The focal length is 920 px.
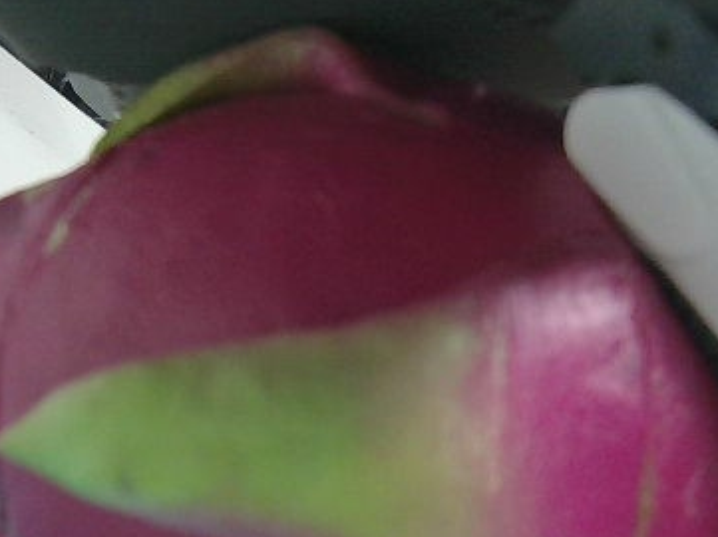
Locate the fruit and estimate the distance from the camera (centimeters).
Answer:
[301, 440], 7.8 centimeters

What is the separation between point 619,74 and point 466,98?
0.60 inches

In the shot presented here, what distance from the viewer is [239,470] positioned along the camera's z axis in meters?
0.077

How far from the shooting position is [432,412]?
7.8 cm

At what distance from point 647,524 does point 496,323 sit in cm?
2.2

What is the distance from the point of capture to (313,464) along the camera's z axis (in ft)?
0.253

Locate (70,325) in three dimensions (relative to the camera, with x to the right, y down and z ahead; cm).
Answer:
(-2.8, 0.5, 8.6)

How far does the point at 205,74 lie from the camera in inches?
3.63

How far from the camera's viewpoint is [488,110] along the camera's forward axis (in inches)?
3.58

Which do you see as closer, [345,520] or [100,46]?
[345,520]

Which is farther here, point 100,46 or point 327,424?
point 100,46

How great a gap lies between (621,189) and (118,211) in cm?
4.6

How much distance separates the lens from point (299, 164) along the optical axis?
85mm

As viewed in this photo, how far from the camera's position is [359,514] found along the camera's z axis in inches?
2.98

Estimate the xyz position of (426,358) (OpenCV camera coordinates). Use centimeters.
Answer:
(0.6, 0.8, 7.9)

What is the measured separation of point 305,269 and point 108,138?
2.9cm

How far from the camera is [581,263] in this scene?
0.083 metres
